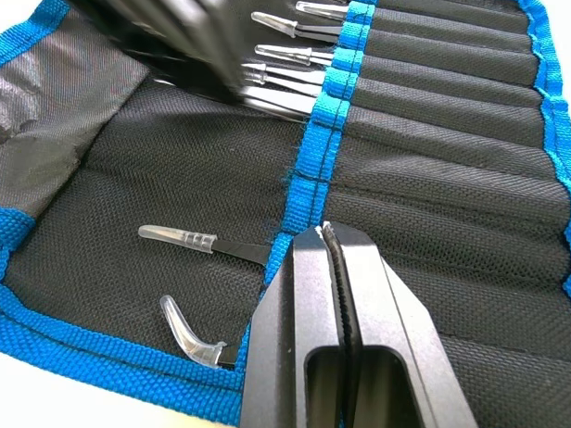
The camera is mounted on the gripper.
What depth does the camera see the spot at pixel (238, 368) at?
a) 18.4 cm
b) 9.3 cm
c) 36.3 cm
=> b) 9.3 cm
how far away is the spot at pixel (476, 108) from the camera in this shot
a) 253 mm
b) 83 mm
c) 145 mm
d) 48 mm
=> c) 145 mm
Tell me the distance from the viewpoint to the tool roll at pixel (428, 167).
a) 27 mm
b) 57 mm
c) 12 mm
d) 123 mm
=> d) 123 mm
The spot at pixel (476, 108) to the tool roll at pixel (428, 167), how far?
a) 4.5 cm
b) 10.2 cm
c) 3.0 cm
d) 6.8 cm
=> a) 4.5 cm
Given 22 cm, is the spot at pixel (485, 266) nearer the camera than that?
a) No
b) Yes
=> b) Yes
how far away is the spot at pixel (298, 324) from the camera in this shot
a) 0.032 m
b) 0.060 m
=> b) 0.060 m
